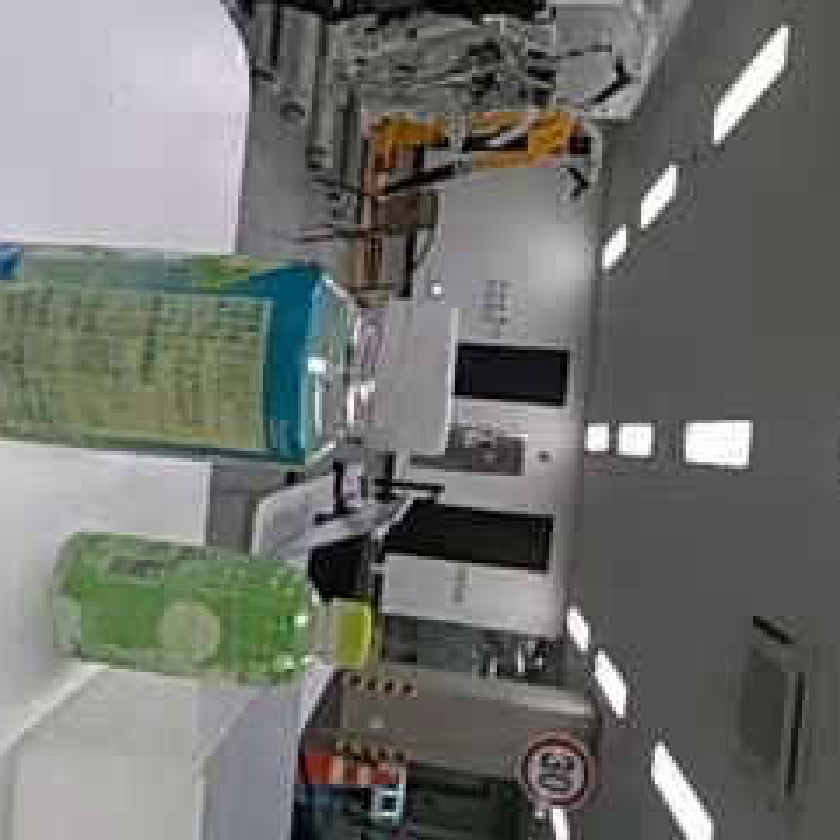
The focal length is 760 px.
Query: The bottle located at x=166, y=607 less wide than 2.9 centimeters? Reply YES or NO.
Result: NO
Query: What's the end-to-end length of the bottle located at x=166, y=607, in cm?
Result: 15.8 centimeters
